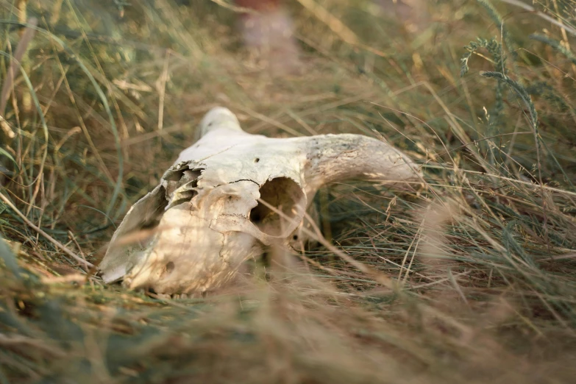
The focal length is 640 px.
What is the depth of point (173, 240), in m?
0.41
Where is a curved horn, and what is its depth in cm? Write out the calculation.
Pixel: (354, 160)
Endpoints: (307, 157), (416, 166)
Apparent size = √((416 - 307)² + (166 - 157)²) = 109 px
Physical size ≈ 8.5 cm
Depth = focal length × physical size / apparent size = 640 × 8.5 / 109 = 49.9 cm
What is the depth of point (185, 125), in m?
0.65
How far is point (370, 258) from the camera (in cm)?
46.0
